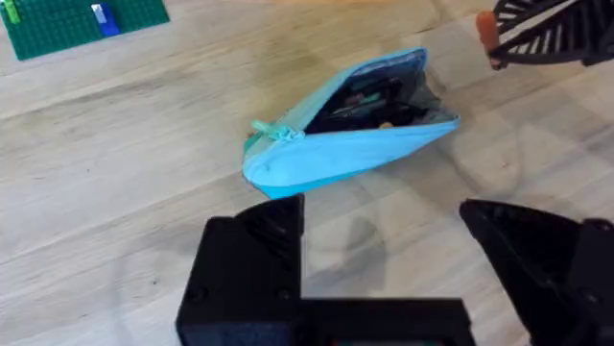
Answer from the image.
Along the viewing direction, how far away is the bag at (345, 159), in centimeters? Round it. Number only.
36

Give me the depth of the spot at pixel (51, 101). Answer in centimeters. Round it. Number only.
36

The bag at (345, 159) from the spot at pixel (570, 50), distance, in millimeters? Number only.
197

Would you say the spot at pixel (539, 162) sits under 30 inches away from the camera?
yes

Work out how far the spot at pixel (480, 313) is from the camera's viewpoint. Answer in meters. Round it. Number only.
0.41

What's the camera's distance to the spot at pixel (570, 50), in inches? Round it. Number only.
8

